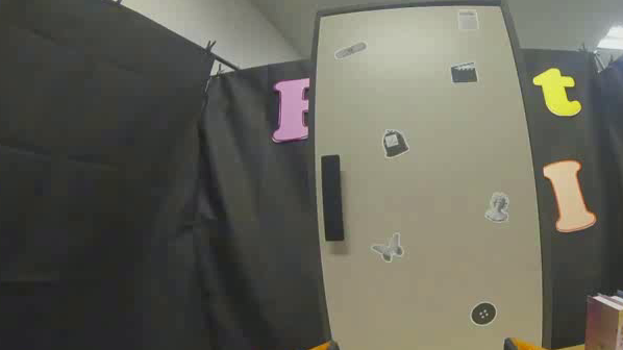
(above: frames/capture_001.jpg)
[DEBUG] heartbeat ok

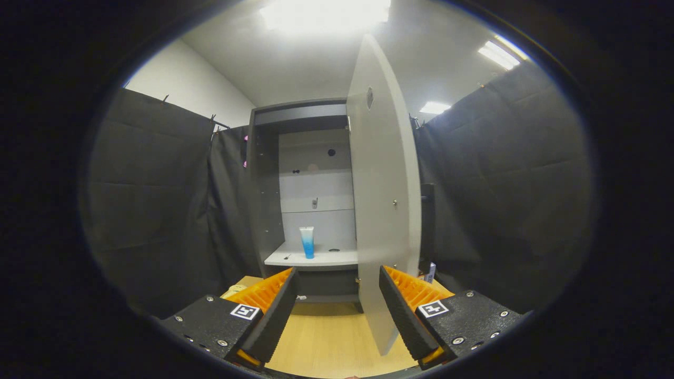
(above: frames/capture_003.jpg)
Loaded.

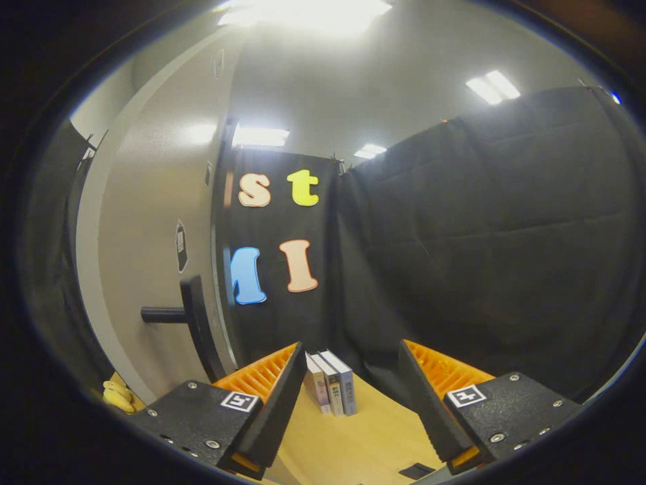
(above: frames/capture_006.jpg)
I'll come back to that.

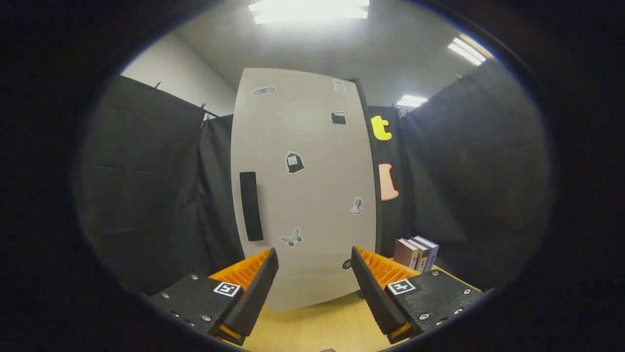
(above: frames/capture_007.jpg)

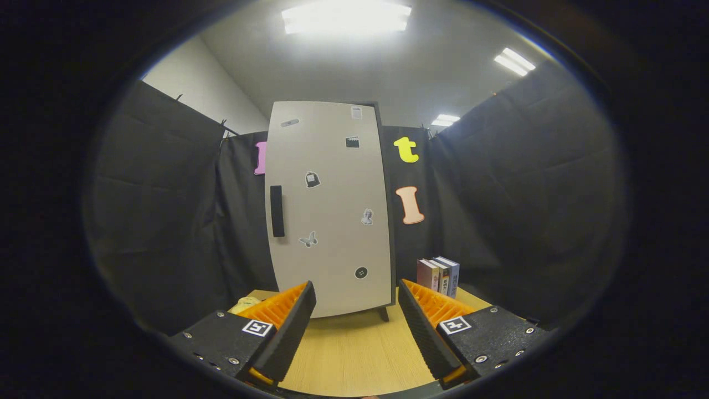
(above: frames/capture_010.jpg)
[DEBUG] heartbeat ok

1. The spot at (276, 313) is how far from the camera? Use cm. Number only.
8.4
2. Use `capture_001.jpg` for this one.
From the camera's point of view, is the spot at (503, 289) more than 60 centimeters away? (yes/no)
no
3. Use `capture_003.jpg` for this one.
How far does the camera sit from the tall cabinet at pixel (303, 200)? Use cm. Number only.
79.4
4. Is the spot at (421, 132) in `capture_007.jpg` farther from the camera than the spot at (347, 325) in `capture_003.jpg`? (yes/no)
yes
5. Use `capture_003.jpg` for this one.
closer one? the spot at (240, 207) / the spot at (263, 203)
spot at (263, 203)
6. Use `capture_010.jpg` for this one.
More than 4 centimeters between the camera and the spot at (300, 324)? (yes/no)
yes
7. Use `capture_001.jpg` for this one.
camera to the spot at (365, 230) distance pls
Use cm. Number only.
45.1
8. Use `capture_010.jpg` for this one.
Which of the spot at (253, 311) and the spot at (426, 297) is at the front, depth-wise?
spot at (253, 311)
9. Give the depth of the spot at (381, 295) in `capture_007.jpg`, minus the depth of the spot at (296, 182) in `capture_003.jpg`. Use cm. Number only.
-73.5
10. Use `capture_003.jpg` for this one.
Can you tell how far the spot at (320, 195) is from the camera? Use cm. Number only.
80.0
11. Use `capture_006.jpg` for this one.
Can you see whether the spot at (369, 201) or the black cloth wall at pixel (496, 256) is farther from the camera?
spot at (369, 201)
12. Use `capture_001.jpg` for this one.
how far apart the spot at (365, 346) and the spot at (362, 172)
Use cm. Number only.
28.2
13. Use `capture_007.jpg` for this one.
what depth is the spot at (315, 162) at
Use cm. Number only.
32.5
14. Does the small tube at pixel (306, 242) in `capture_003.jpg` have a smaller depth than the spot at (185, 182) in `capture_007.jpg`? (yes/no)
yes
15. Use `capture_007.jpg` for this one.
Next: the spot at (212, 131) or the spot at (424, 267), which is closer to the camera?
spot at (424, 267)
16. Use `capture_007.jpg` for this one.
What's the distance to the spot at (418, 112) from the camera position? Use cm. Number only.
96.8
